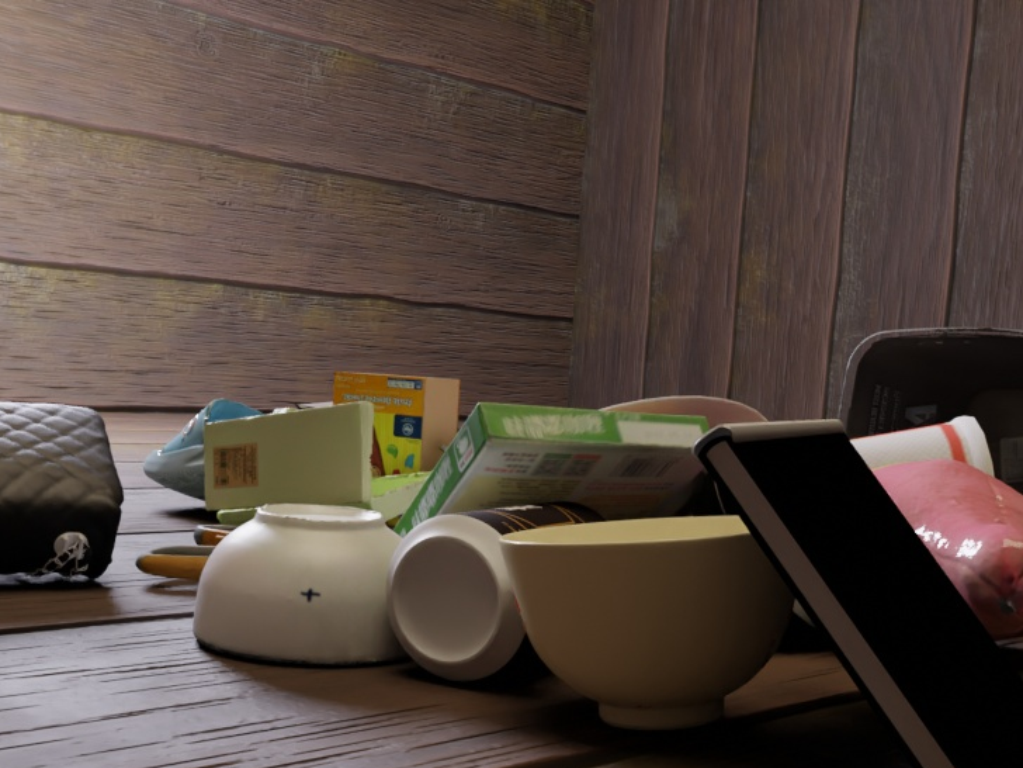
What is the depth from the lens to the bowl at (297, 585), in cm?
61.4
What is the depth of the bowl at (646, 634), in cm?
49.9
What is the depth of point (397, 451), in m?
0.93
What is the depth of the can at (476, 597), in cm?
59.7
